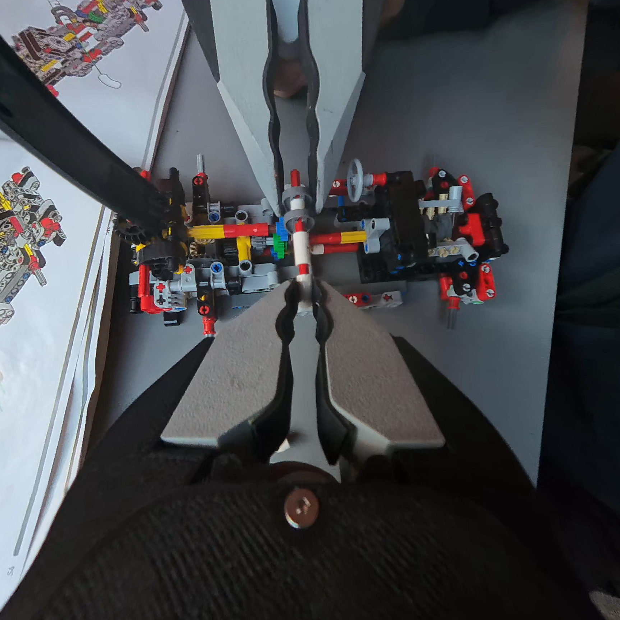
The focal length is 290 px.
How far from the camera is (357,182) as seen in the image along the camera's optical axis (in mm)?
165

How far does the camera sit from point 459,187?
7.22 inches

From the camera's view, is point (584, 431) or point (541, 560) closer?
point (541, 560)

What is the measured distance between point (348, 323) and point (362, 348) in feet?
0.040

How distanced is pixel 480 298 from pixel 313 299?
4.97 inches

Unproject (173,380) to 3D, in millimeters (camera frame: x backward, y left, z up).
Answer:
(-79, 37, -19)

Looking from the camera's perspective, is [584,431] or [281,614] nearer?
[281,614]

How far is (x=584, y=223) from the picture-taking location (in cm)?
23.6

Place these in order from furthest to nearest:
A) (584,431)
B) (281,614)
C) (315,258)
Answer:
(584,431), (315,258), (281,614)

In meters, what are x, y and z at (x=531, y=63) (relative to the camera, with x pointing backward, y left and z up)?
(-0.267, -0.202, 0.228)

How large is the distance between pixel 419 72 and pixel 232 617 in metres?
0.339

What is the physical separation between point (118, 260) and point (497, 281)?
26.8cm

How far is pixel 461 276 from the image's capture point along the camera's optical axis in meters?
0.188

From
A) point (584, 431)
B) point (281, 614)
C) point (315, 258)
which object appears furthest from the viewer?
point (584, 431)

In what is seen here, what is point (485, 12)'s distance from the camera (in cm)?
24.8

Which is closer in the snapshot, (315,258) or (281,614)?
(281,614)

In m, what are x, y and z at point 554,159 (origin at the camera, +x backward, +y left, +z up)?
(-0.250, -0.208, 0.129)

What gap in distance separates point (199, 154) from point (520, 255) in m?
0.254

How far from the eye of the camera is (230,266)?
175 mm

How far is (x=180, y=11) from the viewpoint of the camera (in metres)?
0.225

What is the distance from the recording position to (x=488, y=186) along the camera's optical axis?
0.772ft

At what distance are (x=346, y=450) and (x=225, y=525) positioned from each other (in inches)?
1.31

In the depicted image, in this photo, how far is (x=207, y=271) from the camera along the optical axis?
169mm
